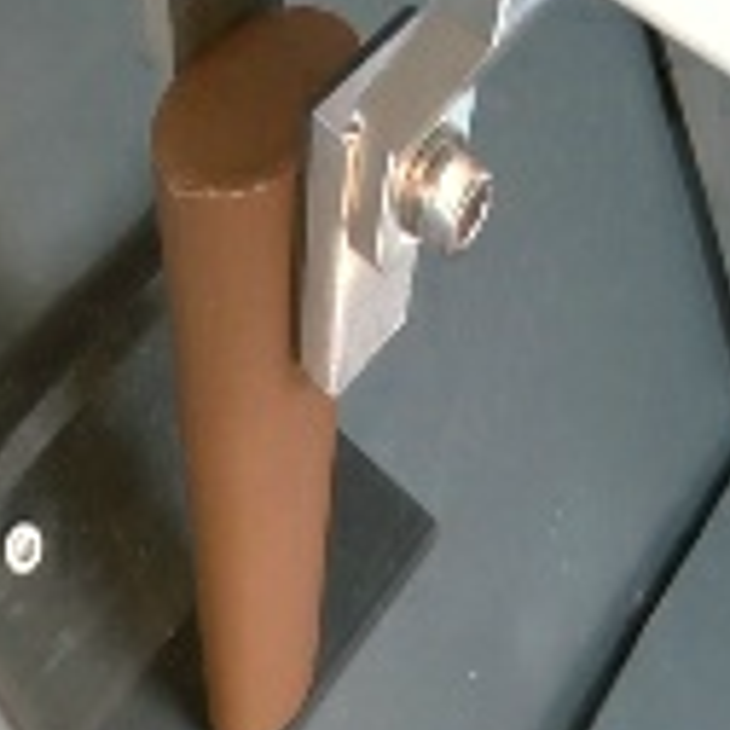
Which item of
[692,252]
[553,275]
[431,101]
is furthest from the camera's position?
[692,252]

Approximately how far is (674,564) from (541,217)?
14.4cm

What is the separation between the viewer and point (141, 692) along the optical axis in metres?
0.24

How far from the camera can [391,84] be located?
117 millimetres

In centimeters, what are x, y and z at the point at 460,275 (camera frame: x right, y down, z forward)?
(3.3, -2.4, 33.6)

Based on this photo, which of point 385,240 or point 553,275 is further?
point 553,275

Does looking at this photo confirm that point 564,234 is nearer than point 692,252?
Yes

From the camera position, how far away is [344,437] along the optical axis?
0.29 meters

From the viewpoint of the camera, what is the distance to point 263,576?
0.18 m

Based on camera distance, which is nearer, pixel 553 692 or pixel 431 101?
pixel 431 101

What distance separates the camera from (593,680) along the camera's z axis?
0.39 metres

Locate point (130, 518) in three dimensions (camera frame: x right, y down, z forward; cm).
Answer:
(-6.5, 3.2, 24.4)

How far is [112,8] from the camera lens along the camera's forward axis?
250mm

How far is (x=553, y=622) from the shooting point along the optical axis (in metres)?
0.37

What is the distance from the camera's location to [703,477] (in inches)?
17.18

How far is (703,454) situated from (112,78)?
305mm

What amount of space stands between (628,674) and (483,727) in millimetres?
72

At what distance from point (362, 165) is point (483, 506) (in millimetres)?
239

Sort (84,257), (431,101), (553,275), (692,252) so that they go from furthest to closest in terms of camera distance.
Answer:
(692,252)
(553,275)
(84,257)
(431,101)

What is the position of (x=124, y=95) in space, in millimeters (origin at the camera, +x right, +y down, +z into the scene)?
(-68, -57, 252)

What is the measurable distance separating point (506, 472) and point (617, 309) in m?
0.08

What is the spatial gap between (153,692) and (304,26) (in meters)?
0.16

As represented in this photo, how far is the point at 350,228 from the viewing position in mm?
122
